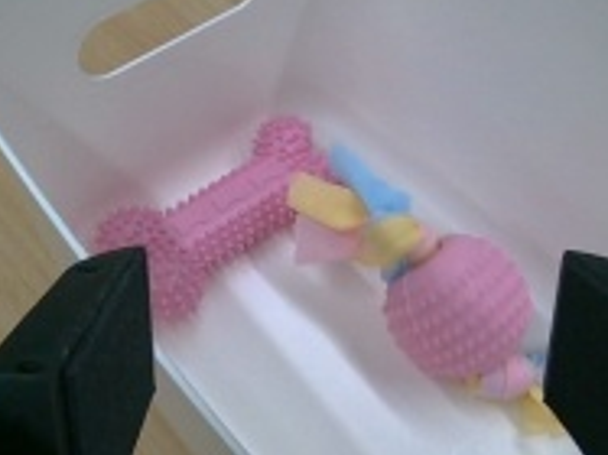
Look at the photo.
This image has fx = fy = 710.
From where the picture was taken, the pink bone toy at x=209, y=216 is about 0.30 m away.
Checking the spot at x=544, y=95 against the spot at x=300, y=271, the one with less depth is the spot at x=544, y=95.
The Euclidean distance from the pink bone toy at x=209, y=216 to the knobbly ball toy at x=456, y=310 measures 0.11 m.
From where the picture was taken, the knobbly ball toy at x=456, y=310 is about 0.27 m away.
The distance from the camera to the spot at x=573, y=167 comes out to 0.27 m.
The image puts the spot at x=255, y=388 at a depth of 0.29 m.
